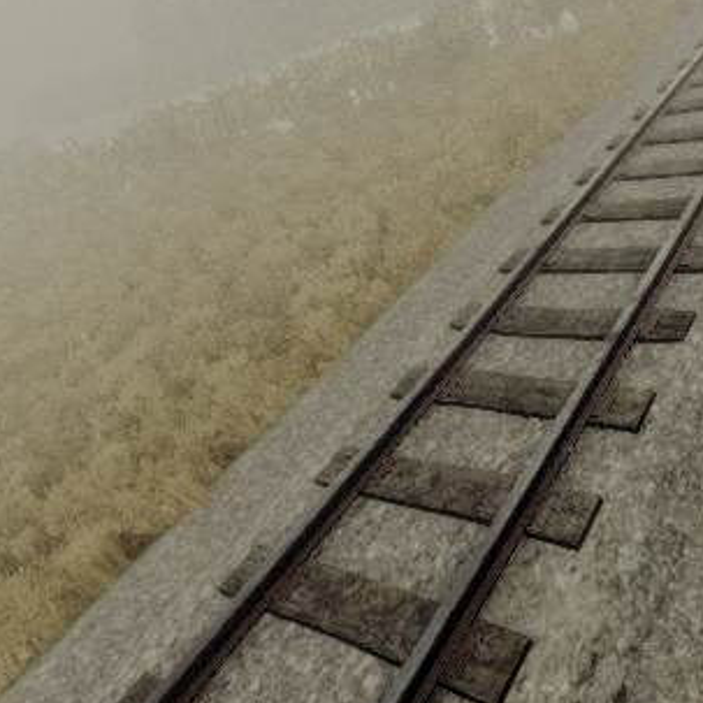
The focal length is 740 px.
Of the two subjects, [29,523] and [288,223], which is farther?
[288,223]

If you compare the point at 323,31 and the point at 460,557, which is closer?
the point at 460,557

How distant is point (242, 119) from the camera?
21553mm

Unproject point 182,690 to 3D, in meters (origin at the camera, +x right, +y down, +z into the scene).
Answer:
(-0.96, 2.02, 5.42)

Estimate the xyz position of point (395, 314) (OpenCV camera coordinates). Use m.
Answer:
(0.54, -0.47, 8.82)

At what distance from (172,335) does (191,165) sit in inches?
467

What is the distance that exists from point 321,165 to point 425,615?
40.3 feet

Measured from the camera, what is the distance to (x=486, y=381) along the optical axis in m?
6.60

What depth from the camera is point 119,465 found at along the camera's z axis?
9051mm

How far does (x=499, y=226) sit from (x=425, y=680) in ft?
20.4

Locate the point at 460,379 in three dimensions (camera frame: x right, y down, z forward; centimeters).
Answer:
(100, 23, 679)

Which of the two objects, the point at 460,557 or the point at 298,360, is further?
the point at 298,360

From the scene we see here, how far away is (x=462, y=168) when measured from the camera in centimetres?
1277

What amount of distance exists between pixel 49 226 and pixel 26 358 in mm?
9894

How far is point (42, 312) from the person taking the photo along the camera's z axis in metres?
15.0

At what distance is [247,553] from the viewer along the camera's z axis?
6.38m

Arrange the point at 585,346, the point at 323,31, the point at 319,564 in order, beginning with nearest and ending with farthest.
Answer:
the point at 319,564 < the point at 585,346 < the point at 323,31

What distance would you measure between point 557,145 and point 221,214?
23.2 ft

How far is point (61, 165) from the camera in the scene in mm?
22464

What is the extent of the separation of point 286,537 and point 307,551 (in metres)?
0.18

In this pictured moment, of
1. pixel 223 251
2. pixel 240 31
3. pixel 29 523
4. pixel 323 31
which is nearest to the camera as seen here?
pixel 29 523

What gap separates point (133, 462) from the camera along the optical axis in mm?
9795
